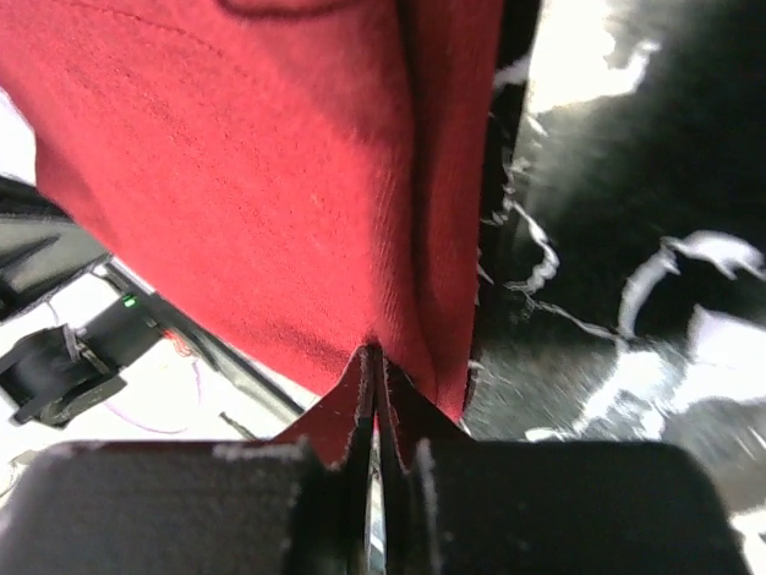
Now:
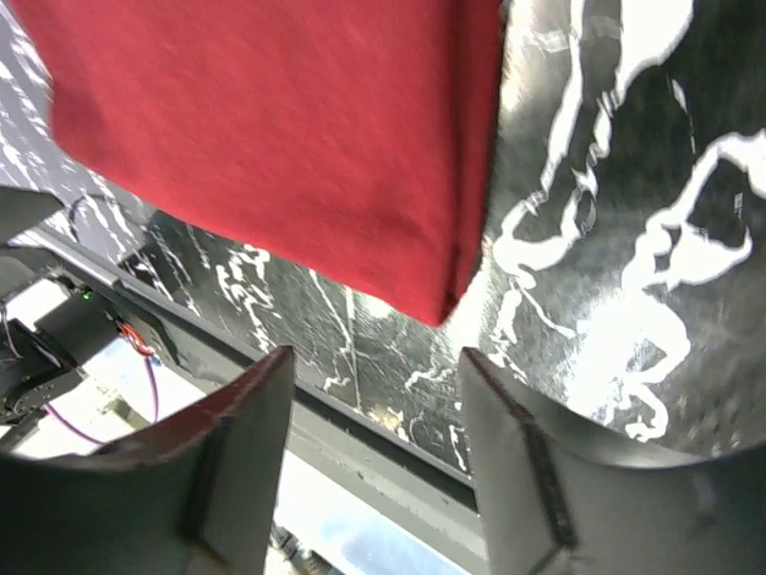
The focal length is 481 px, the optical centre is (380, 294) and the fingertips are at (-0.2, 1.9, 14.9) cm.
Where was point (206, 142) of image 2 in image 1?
[183, 251]
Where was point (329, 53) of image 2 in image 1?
[294, 242]
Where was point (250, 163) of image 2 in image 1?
[227, 281]
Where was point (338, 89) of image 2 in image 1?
[304, 267]
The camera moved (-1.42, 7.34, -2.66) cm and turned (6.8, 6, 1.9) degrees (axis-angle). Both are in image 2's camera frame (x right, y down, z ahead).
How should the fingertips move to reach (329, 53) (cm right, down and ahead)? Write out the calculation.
Match in image 1: (294, 242)
Lens distortion: small
Corrected for the turn = (294, 242) rotated by (-6.8, -6, -1.9) degrees = (241, 303)
Parallax in y = 303 - 53 = 250 px
Pixels from centre = 303 - 294 = 9 px
Depth = (focal length * move down - pixels from centre * move ahead) / parallax = (481 * 7.34 - 9 * (-2.66)) / 250 = (3530.54 - (-23.94)) / 250 = 3554.48 / 250 = 14.2 cm
Right of the camera = (x - centre x) * depth / focal length = (329 - 380) * 14.2 / 481 = -1.5 cm
Down from the camera = (y - centre y) * depth / focal length = (53 - 294) * 14.2 / 481 = -7.1 cm
From the fingertips = (right, down, depth) - fingertips = (-1.5, -7.1, 14.2) - (-0.2, 1.9, 14.9) = (-1.3, -9.0, -0.7) cm
Would the fingertips close on that exact spot? no
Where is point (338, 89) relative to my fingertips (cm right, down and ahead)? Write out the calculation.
Match in image 1: (304, 267)
Lens distortion: small
Corrected for the turn = (304, 267) rotated by (-6.8, -6, -1.9) degrees = (251, 328)
Parallax in y = 328 - 89 = 239 px
Pixels from centre = 328 - 294 = 34 px
Depth = (focal length * move down - pixels from centre * move ahead) / parallax = (481 * 7.34 - 34 * (-2.66)) / 239 = (3530.54 - (-90.44)) / 239 = 3620.98 / 239 = 15.2 cm
Right of the camera = (x - centre x) * depth / focal length = (338 - 380) * 15.2 / 481 = -1.3 cm
Down from the camera = (y - centre y) * depth / focal length = (89 - 294) * 15.2 / 481 = -6.5 cm
From the fingertips = (right, down, depth) - fingertips = (-1.3, -6.5, 15.2) - (-0.2, 1.9, 14.9) = (-1.1, -8.4, 0.3) cm
Would the fingertips close on that exact spot? no
